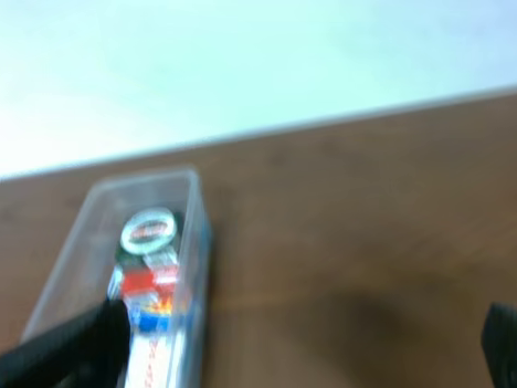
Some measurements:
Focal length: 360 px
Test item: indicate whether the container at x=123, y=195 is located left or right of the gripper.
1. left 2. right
1.

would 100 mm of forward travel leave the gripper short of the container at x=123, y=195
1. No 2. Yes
2.

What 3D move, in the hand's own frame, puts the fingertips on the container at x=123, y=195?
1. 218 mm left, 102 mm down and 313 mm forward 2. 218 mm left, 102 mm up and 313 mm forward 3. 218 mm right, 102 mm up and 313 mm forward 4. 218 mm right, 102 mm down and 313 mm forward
1.

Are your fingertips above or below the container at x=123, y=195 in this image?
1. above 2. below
2.

